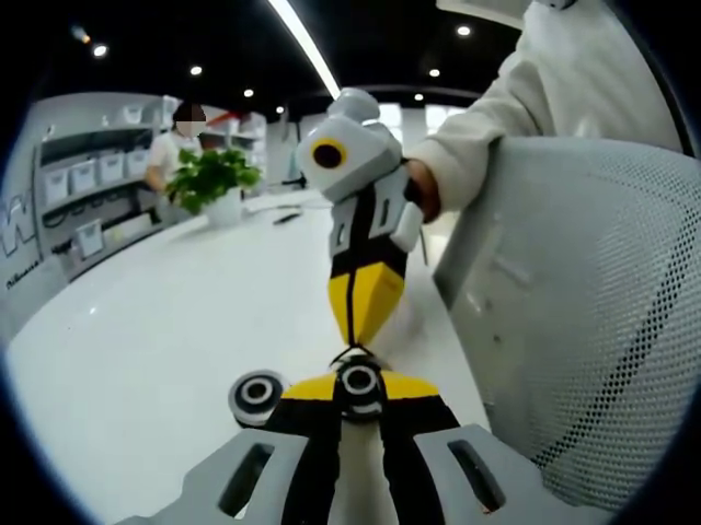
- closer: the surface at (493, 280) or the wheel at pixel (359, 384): wheel at pixel (359, 384)
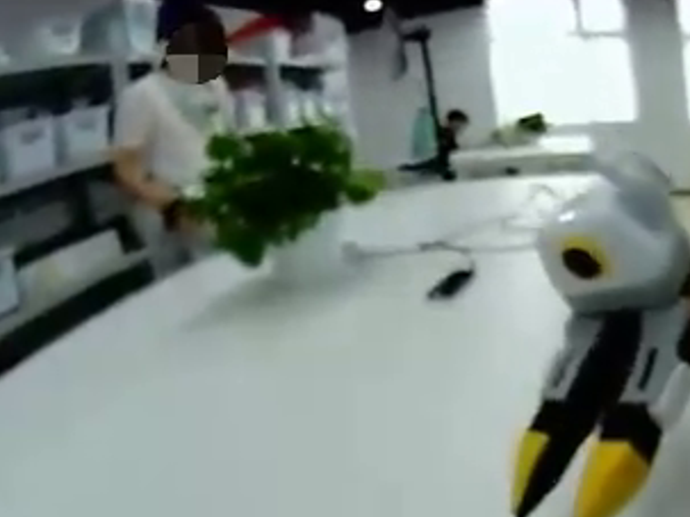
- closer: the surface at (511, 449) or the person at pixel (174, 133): surface at (511, 449)
